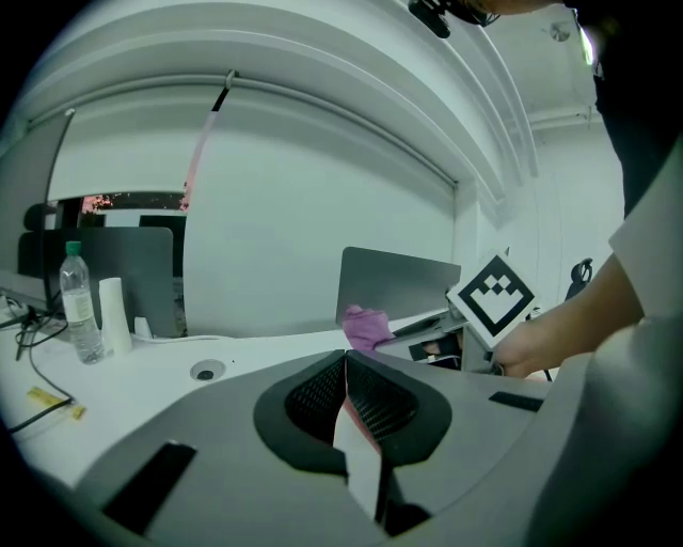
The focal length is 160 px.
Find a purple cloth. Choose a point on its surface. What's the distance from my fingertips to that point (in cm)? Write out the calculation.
Where the fingertips would meet: at (354, 346), depth ≈ 11.0 cm
Purple cloth: at (366, 327), depth ≈ 21.2 cm
Ahead = object depth - fingertip depth = 21.2 - 11.0 = 10.2 cm
Right of the fingertips ≈ 2.4 cm
Down from the fingertips ≈ 2.1 cm
Distance = √(ahead² + right² + down²) = √(10.2² + 2.4² + 2.1²) = 10.7 cm
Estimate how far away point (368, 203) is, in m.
0.774
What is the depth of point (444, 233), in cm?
115.9
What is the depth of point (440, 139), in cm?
75.1
